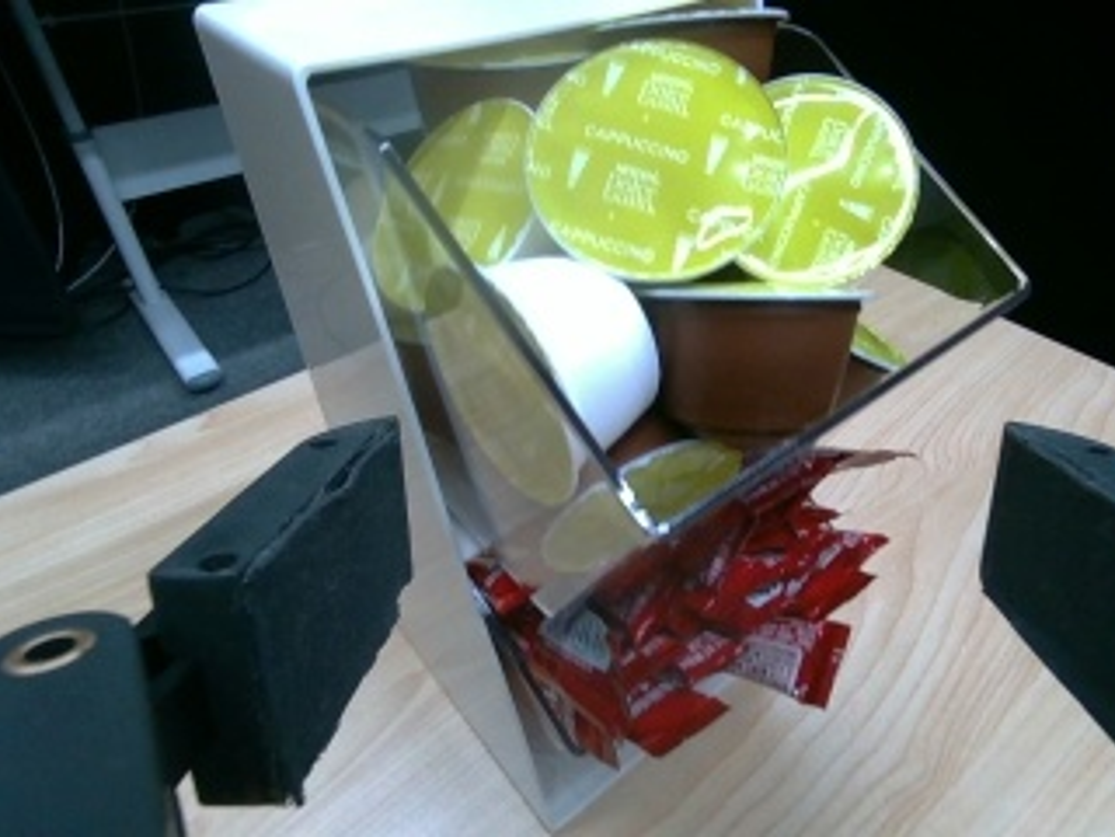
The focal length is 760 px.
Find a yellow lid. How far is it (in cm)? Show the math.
Position in the image: (656, 151)
Opposite edges: (533, 129), (780, 190)
Size in the image = √((780 - 533)² + (190 - 129)²) = 254 px
Real size ≈ 5.2 cm
Distance from the camera = focal length × real size / size in the image = 760 × 5.2 / 254 = 15.6 cm
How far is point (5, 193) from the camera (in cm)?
117.8
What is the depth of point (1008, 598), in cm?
9.4
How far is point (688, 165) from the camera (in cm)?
15.2
